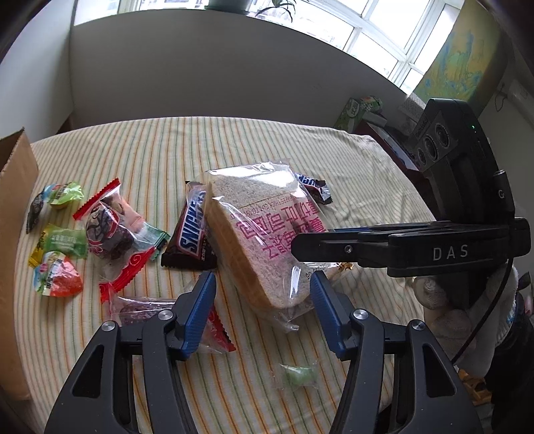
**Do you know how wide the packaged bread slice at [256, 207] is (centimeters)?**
Probably around 8.2 centimeters.

